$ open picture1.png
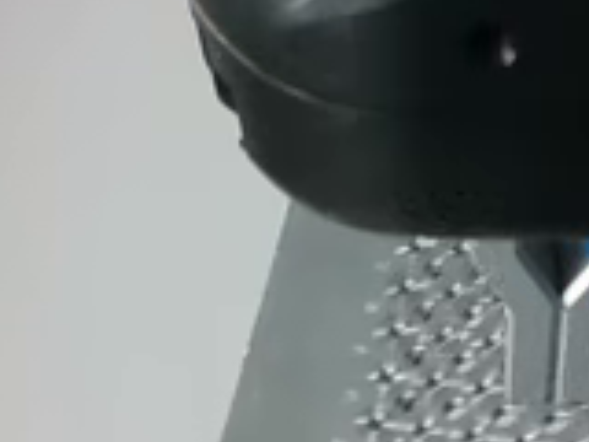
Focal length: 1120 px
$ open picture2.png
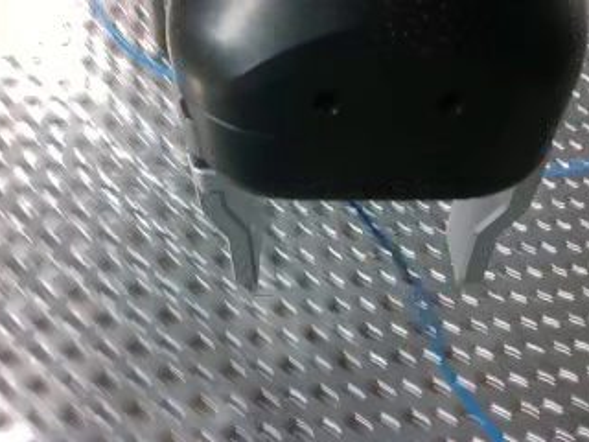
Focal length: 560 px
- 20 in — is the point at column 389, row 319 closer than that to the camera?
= yes
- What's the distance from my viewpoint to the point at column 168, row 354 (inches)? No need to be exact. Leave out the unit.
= 11
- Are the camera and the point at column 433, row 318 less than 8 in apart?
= no
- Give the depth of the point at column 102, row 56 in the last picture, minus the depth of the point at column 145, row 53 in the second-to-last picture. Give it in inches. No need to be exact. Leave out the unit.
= -9
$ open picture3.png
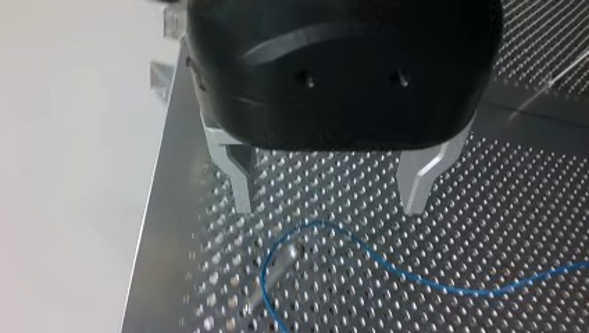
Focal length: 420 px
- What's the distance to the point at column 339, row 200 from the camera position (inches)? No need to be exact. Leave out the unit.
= 19
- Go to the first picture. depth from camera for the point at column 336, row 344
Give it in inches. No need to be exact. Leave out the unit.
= 18
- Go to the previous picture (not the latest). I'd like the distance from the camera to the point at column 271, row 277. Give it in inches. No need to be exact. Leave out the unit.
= 11
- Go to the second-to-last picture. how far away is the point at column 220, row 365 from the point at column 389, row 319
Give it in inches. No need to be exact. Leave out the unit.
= 4
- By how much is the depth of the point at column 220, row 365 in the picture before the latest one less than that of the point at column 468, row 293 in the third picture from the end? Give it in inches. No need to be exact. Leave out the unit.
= 7
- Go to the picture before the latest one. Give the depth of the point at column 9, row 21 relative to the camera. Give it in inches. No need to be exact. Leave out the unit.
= 14
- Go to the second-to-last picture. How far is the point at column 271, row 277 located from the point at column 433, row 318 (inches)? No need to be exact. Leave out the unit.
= 3
